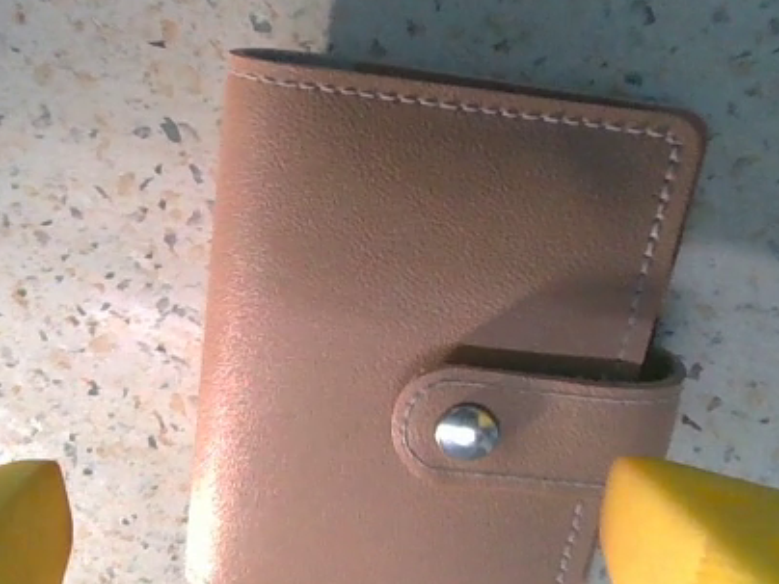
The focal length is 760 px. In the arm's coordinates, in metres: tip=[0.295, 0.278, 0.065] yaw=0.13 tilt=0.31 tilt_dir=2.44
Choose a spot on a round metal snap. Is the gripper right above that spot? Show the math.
Round metal snap: at (467, 430)
Going straight down, the gripper lands at: (374, 384)
Error right in the picture ≈ 0.014 m
Error up in the picture ≈ -0.006 m
Picture right, in the arm's axes = (cos(yaw), sin(yaw)) = (cos(0.13), sin(0.13)) = (0.992, 0.130)
Picture up, in the arm's axes = (-sin(yaw), cos(yaw)) = (-0.130, 0.992)
Move = error right * picture right + error up * picture up = 0.014 * (0.992, 0.130) + (-0.006) * (-0.130, 0.992) = (0.015, -0.004) m
New position = tip + move = (0.295, 0.278) + (0.015, -0.004) = (0.310, 0.274) m
Distance to move = sqrt(0.015^2 + (-0.004)^2) = 0.016 m
Lined up (within 0.02 m)? 0.016 < 0.02, so yes
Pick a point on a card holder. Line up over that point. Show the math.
Card holder: at (432, 372)
Going straight down, the gripper lands at: (374, 384)
Error right in the picture ≈ 0.010 m
Error up in the picture ≈ 0.004 m
Picture right, in the arm's axes = (cos(yaw), sin(yaw)) = (cos(0.13), sin(0.13)) = (0.992, 0.130)
Picture up, in the arm's axes = (-sin(yaw), cos(yaw)) = (-0.130, 0.992)
Move = error right * picture right + error up * picture up = 0.010 * (0.992, 0.130) + 0.004 * (-0.130, 0.992) = (0.009, 0.005) m
New position = tip + move = (0.295, 0.278) + (0.009, 0.005) = (0.304, 0.283) m
Distance to move = sqrt(0.009^2 + 0.005^2) = 0.010 m
Lined up already (within 0.02 m)? 0.010 < 0.02, so yes
